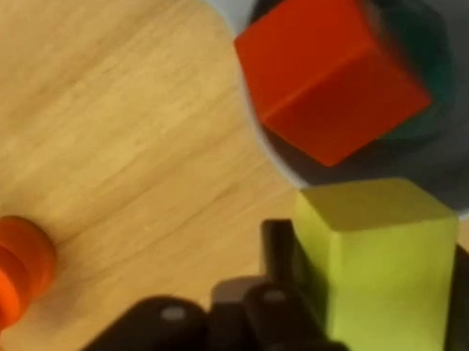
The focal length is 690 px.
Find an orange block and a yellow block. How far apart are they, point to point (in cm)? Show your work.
Orange block: at (324, 67), depth ≈ 15.5 cm
Yellow block: at (391, 288), depth ≈ 14.2 cm
Difference in the image plane ≈ 5.0 cm
Depth difference = 15.5 - 14.2 = 1.3 cm
Straight-line distance = sqrt(difference in the image plane^2 + depth difference^2) = sqrt(5.0^2 + 1.3^2) = 5.2 cm
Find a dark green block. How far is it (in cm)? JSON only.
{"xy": [424, 48], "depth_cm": 19.9}
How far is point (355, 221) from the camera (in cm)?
14.1
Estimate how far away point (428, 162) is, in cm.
21.4
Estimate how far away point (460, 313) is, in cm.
13.7
